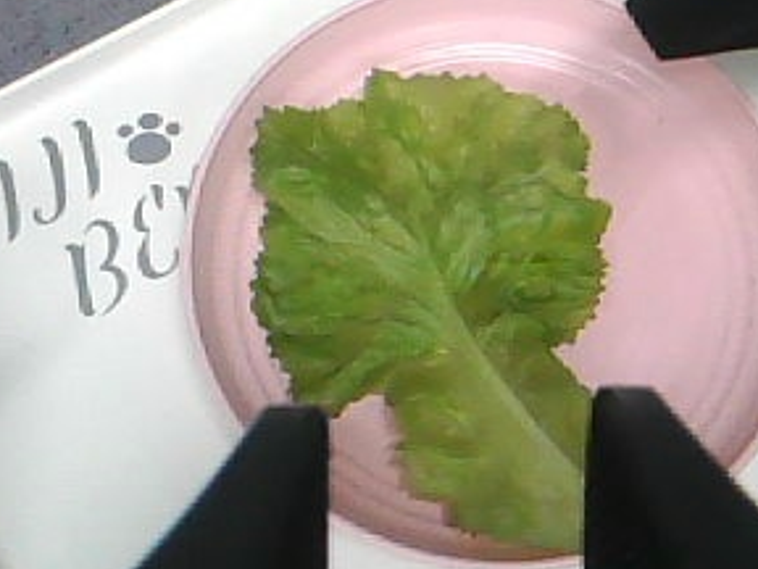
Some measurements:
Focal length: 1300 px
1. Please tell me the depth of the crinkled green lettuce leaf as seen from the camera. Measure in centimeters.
About 40.2 centimeters
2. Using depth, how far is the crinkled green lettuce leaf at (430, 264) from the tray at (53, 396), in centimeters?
About 12.2 centimeters
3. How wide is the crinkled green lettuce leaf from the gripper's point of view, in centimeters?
About 10.7 centimeters
